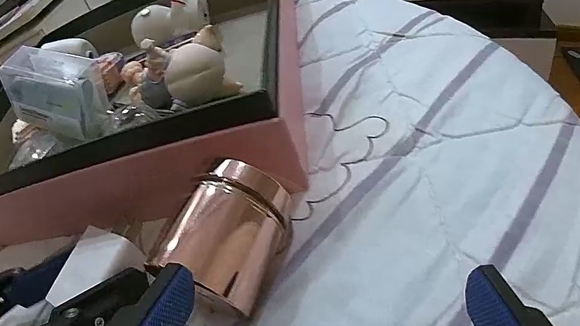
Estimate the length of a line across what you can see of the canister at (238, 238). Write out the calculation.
True size ≈ 4.3 cm
Endpoints: (185, 204), (274, 261)
Apparent size = √((274 - 185)² + (261 - 204)²) = 106 px
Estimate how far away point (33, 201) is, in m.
0.165
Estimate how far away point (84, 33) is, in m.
0.320
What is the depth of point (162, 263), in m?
0.126
